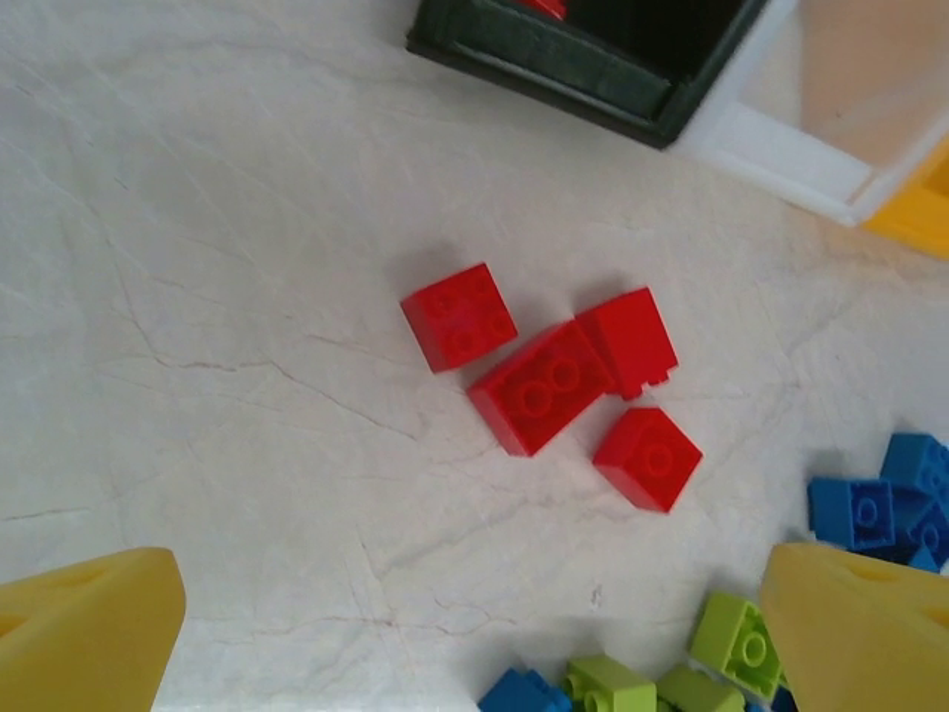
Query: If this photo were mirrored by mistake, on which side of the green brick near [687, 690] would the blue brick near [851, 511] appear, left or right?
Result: left
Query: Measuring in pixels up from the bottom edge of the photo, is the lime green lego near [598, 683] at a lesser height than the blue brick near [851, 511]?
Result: yes
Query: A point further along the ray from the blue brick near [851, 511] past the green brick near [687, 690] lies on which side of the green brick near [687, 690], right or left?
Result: left
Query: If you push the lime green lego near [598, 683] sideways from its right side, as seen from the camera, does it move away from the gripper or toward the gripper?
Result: toward the gripper
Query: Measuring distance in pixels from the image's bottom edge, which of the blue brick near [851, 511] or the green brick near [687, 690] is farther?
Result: the blue brick
